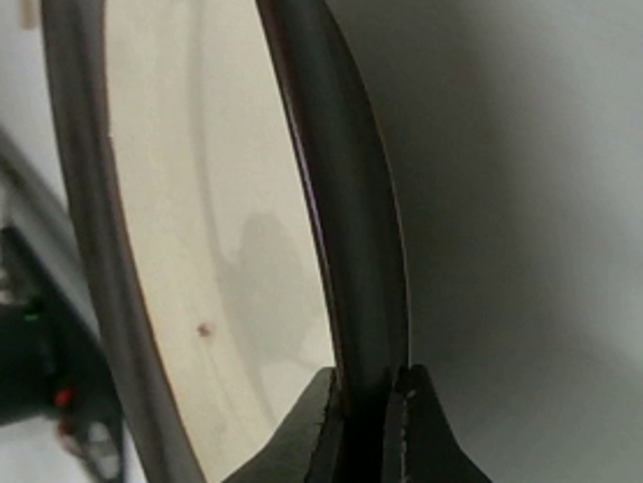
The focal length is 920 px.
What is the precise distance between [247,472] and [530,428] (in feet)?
0.379

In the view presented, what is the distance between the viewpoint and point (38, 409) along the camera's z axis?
1.635 feet

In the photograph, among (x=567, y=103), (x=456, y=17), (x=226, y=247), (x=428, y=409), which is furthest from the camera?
(x=226, y=247)

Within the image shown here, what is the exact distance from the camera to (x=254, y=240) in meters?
0.253

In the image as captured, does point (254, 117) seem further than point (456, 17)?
Yes

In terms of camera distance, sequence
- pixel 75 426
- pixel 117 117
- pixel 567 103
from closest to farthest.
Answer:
1. pixel 567 103
2. pixel 117 117
3. pixel 75 426

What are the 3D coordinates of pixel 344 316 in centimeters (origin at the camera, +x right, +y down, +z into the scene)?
(0.3, 1.0, 12.6)

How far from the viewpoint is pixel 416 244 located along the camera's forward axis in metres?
0.224

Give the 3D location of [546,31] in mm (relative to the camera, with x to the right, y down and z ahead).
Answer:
(43, -40, 174)

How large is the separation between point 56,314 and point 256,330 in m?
0.275

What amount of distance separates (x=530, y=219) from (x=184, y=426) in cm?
14.8

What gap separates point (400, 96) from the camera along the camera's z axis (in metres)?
0.219

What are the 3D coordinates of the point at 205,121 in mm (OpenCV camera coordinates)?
(-32, -33, 260)

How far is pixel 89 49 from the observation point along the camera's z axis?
0.286 m

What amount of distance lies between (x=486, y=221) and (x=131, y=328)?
14.8 cm

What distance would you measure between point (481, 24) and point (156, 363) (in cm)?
16.3

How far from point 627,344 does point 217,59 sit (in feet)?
0.433

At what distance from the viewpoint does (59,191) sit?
0.495 metres

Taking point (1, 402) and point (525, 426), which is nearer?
point (525, 426)

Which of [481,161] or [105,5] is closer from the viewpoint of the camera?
[481,161]

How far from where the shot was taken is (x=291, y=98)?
0.419ft

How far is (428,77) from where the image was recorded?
20.9 cm

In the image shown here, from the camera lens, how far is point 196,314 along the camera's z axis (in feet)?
0.928
